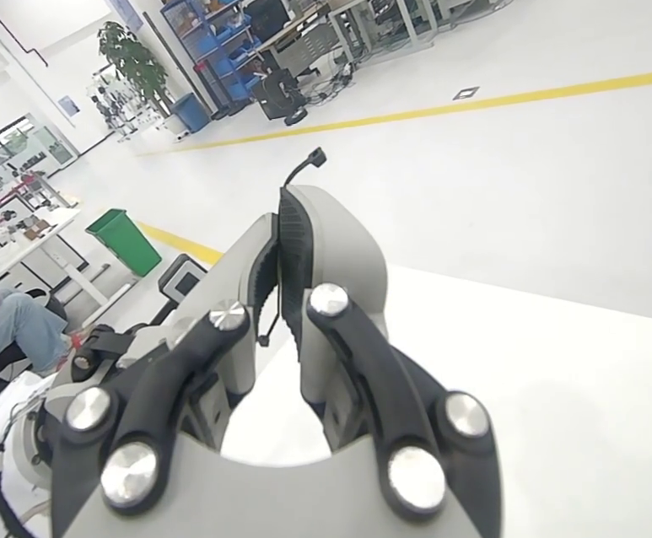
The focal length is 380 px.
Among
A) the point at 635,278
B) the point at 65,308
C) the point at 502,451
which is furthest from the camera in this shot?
the point at 65,308

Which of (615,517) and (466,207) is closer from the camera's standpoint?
(615,517)

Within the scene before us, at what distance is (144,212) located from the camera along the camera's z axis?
3.55 meters

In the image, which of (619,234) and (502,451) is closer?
(502,451)

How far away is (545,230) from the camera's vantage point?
54.07 inches

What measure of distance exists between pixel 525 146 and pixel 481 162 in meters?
0.18

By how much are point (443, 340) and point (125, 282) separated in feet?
8.63

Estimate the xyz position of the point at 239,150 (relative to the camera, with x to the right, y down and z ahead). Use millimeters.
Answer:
(-903, -1227, 3633)

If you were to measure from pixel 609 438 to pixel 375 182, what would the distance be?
6.064ft

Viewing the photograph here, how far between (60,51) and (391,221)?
6.57 meters

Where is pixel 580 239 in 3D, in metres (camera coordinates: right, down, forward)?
(0.781, -0.110, 1.294)

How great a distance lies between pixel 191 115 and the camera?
16.490 ft

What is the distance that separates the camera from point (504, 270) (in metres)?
1.34

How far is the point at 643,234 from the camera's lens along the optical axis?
121.2 cm

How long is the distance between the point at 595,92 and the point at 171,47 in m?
4.99

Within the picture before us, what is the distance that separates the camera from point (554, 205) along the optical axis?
1.43 meters

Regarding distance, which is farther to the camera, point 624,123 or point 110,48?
point 110,48

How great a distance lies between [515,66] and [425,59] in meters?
0.97

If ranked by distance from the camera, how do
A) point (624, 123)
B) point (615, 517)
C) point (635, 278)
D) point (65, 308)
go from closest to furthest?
1. point (615, 517)
2. point (635, 278)
3. point (624, 123)
4. point (65, 308)

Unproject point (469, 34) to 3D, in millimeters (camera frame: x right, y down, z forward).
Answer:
(1151, -1923, 2955)

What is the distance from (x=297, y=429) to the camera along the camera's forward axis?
0.46 meters

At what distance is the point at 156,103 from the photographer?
16.578 ft

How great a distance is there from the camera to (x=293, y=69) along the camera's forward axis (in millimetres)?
3849
